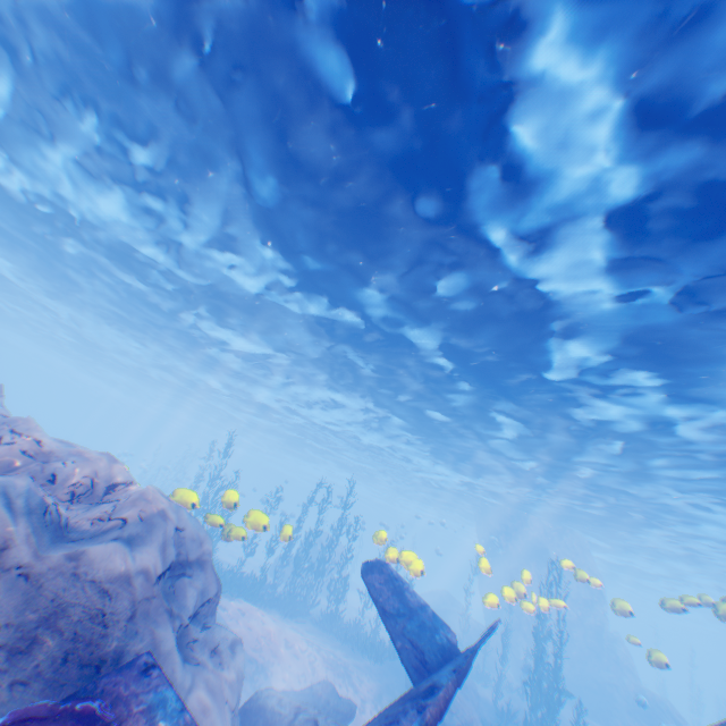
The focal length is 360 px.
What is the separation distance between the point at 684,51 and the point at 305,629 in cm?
2430

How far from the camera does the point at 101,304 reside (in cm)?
2580

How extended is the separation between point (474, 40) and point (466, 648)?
11.2m

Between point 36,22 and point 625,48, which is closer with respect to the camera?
point 625,48

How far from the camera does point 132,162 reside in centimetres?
1213

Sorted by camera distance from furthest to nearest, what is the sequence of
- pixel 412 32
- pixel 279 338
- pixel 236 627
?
1. pixel 279 338
2. pixel 236 627
3. pixel 412 32

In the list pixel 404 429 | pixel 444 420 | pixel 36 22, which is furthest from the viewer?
pixel 404 429

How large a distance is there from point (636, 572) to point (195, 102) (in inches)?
2200

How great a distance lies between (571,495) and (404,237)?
24.0 m

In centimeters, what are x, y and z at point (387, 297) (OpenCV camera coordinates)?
(91, -244, 1359)

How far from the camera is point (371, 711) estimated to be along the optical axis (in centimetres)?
1420

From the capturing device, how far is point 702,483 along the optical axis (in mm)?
17484

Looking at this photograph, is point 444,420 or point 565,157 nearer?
point 565,157

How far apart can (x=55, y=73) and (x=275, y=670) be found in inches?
785

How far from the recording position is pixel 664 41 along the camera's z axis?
5.62 m

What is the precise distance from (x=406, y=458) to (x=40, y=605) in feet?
98.7

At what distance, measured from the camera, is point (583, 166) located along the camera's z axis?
750 cm

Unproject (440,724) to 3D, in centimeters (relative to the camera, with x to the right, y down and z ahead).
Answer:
(311, 1446, 1452)

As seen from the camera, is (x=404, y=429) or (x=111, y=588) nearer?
(x=111, y=588)

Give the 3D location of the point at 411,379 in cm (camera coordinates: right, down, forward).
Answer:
(250, 85, 1880)

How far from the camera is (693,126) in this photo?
6355mm

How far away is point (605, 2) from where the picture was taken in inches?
216

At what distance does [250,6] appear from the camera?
7125 mm
